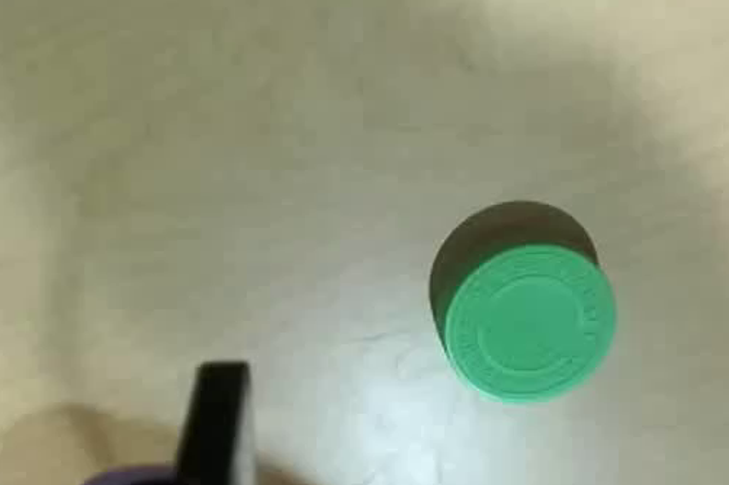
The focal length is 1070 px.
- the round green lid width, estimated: 3 inches
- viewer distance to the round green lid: 16 inches
